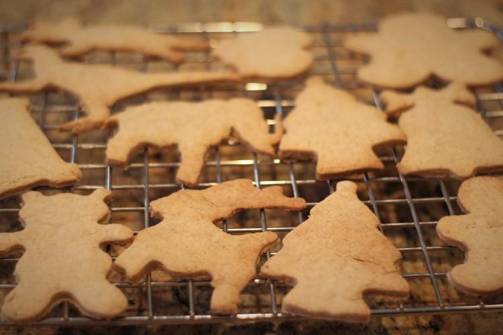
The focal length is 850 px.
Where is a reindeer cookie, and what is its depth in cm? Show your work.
Pixel: (205, 239)
Edge pixels: (118, 267), (304, 206)
Apparent span = √((304 - 118)² + (267 - 206)²) = 196 px
Real span ≈ 8.5 cm
Distance from the camera = focal length · real span / apparent span = 850 · 8.5 / 196 = 36.9 cm
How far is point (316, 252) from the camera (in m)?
0.363
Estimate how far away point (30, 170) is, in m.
0.396
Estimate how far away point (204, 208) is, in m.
0.383
